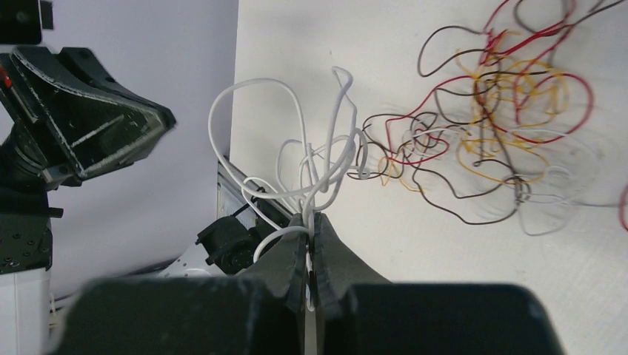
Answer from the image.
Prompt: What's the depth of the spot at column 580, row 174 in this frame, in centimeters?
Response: In this image, the depth of the spot at column 580, row 174 is roughly 24.4 centimeters.

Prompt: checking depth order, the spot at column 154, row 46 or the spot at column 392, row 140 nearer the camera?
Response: Of the spot at column 392, row 140 and the spot at column 154, row 46, the one nearer the lens is the spot at column 392, row 140.

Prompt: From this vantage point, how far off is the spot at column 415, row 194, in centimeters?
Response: In camera coordinates, the spot at column 415, row 194 has a depth of 36.2 centimeters.

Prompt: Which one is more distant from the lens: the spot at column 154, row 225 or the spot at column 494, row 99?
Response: In this photo, of the spot at column 154, row 225 and the spot at column 494, row 99, the more distant one is the spot at column 154, row 225.

